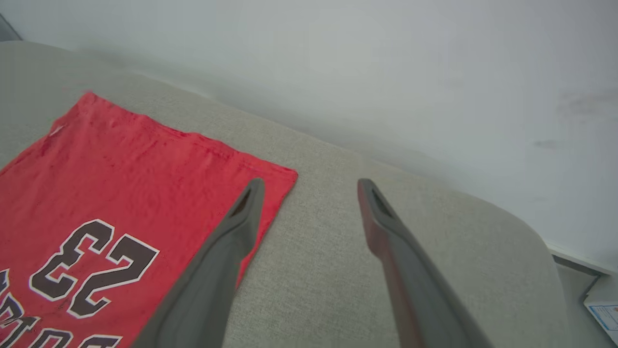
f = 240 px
What distance separates the point at x=123, y=238 from the camera, in cm? Roughly is fine. Just the number. -> 25
For the log: distance between the point at x=402, y=182 and the point at x=513, y=91, in cm? Roughly is fine. Just the number. -> 23
More than 17cm between the camera and the point at x=90, y=134? -> yes
Which of the point at x=125, y=192 and the point at x=550, y=114 is at the greater distance from the camera? -> point at x=550, y=114
